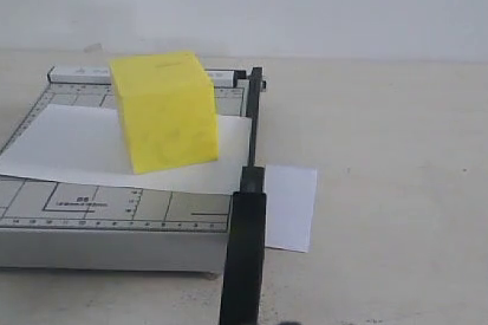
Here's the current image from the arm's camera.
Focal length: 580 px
Measured from the camera, the paper seen at x=71, y=144 is 43.5 centimeters away.
The estimated distance from the yellow cube seen at x=163, y=91 to the paper seen at x=71, y=144 is 10.3 centimeters.
In reality, the yellow cube is 6.3 centimeters wide.
